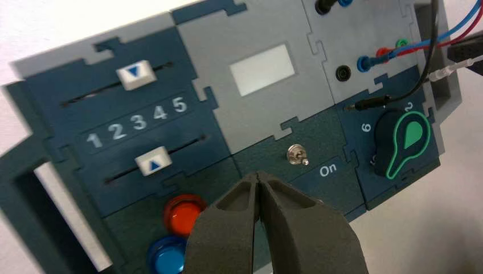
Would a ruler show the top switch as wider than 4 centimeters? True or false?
False
